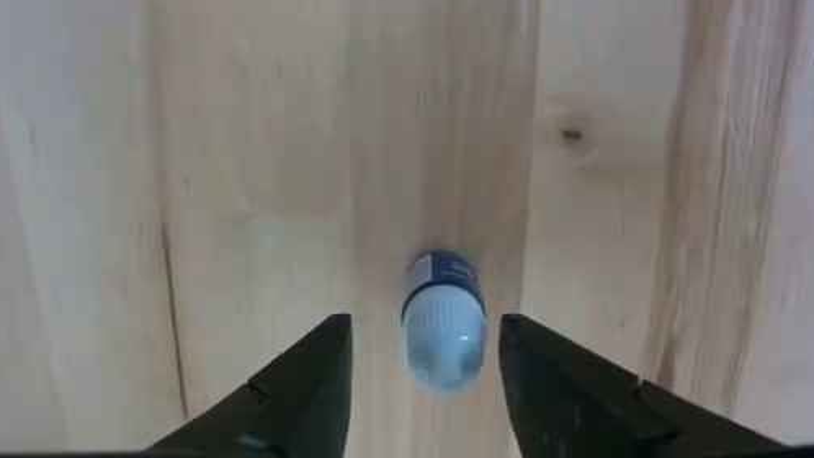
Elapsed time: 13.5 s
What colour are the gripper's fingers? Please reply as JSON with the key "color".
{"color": "black"}
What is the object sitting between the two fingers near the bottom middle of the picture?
A small capped bottle
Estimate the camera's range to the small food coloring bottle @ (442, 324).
About 10.6 centimeters
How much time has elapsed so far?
The elapsed time is 13.5 seconds.
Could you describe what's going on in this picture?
A wooden surface with visible grain and a dark knot is seen from above. A small bottle with a pale cap and a dark blue label sits on it, between two black gripper fingers that reach in from the bottom edge.
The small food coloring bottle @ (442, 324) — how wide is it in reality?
About 1.8 centimeters
